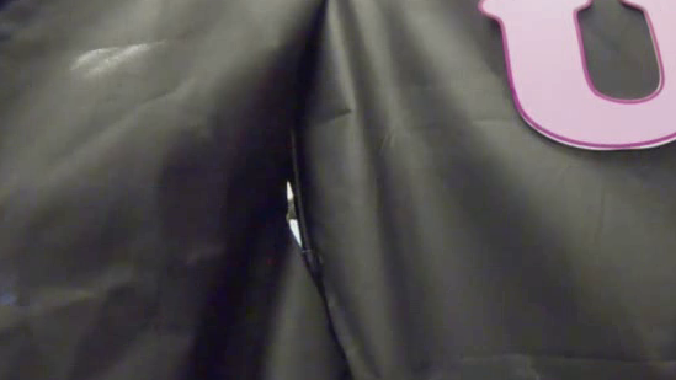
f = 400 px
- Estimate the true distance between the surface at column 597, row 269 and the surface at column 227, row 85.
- It comes to 41.5cm.
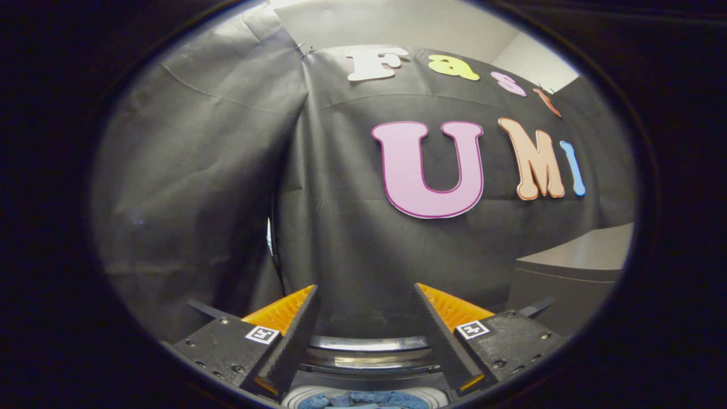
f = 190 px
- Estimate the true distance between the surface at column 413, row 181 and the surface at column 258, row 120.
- It comes to 37.0cm.
